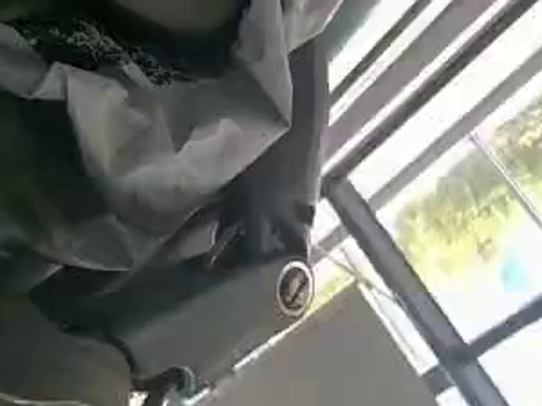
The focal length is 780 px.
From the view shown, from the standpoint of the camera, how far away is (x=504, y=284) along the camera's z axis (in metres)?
2.988

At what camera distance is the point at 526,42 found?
2.820 metres

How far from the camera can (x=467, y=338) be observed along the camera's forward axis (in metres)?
3.091

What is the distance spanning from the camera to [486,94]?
2.934m

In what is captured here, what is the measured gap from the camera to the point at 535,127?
2.851 metres

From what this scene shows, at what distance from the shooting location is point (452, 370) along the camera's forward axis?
3.079 metres

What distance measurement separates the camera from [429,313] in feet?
10.305

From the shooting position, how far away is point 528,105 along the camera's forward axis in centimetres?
285.2
